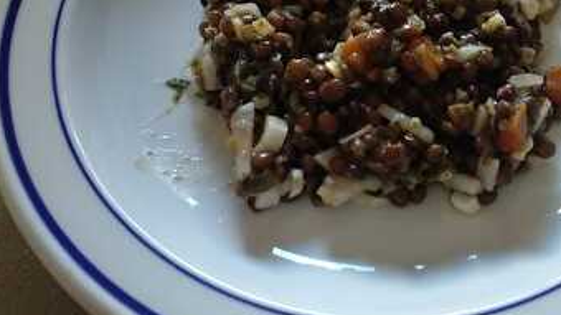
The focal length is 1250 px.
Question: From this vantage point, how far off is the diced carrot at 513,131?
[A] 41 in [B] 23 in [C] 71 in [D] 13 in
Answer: D

